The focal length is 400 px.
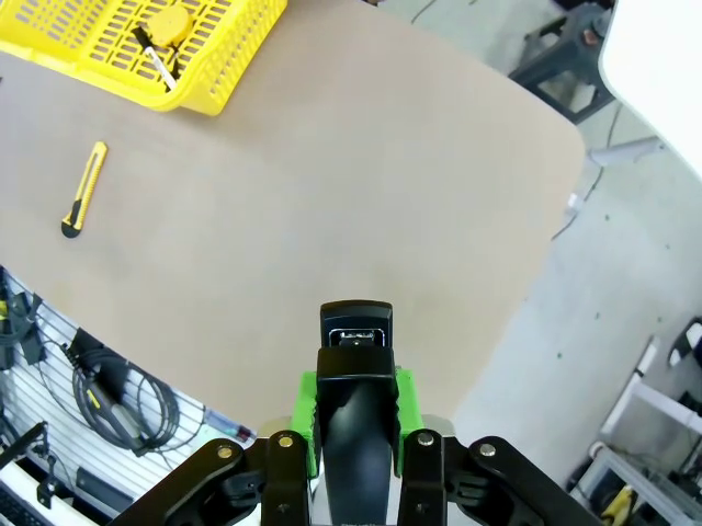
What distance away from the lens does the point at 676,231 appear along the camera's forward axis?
1.492 metres

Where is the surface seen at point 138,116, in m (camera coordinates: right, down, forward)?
(-0.292, -0.216, 0.465)

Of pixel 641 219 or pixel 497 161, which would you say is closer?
pixel 497 161

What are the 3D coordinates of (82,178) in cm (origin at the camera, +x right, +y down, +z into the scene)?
(-38.1, -13.5, 46.4)

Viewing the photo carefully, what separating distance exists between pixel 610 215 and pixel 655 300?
523 mm

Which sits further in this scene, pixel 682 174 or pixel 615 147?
pixel 682 174

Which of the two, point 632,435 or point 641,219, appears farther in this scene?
point 632,435

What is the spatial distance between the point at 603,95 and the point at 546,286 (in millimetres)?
787

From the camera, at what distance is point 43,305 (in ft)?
2.087

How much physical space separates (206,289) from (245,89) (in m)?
0.267

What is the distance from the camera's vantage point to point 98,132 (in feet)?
1.524

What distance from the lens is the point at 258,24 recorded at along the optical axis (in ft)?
1.264

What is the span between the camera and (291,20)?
17.90 inches

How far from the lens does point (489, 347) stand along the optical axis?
0.518 m

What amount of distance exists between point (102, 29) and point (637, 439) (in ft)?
8.445

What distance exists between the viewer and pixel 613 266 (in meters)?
1.499

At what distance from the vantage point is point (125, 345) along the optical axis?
0.503 meters
